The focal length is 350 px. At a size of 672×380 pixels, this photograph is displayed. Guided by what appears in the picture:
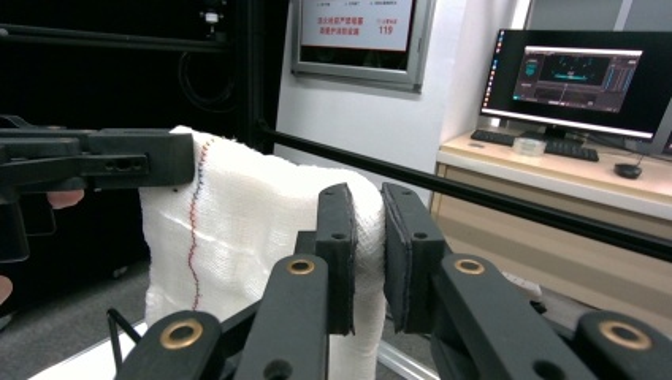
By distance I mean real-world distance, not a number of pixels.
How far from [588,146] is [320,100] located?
3.626 ft

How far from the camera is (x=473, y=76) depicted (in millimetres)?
1349

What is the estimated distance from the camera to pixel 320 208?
0.299 ft

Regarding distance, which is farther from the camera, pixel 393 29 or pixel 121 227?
pixel 121 227

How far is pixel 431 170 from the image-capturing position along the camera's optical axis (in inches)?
50.91

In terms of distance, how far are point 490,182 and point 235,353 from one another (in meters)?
1.259

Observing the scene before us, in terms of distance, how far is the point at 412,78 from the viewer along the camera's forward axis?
123.7 centimetres

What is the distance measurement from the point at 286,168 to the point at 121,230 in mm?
1626

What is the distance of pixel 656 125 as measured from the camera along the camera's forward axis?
46.72 inches

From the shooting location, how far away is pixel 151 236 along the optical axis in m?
0.182

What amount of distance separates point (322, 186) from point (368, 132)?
1.326 m

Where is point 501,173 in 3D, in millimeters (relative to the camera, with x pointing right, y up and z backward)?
(553, 55, -1142)

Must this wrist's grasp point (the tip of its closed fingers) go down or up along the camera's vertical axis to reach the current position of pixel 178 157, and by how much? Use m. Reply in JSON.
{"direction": "up", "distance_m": 0.021}

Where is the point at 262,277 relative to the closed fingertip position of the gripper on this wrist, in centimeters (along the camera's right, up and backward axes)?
(-4.3, -3.5, -4.9)

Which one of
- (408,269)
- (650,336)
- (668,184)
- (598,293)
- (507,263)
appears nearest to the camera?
(650,336)

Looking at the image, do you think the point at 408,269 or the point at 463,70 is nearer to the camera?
the point at 408,269

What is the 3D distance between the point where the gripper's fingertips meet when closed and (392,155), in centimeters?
129.4

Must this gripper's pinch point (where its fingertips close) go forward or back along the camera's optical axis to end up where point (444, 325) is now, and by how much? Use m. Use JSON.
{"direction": "back", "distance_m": 0.042}

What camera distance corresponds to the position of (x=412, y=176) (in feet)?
3.331

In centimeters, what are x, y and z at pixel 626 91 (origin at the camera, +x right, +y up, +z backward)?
(103.6, 35.2, -121.5)

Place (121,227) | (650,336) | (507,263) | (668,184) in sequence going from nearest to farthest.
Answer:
(650,336), (668,184), (507,263), (121,227)

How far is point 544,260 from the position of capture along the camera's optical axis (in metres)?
1.182

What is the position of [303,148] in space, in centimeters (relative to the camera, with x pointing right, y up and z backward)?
(-11.7, 15.3, -126.6)

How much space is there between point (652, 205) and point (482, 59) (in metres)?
0.774

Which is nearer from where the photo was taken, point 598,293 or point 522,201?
point 522,201

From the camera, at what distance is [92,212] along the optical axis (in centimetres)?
136.8

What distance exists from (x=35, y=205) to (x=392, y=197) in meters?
0.166
